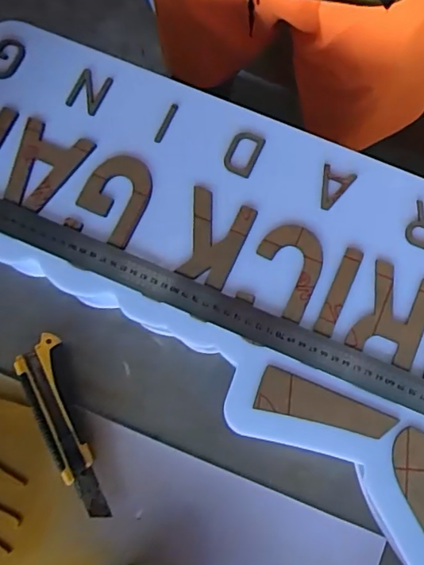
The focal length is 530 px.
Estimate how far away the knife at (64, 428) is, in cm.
47.8
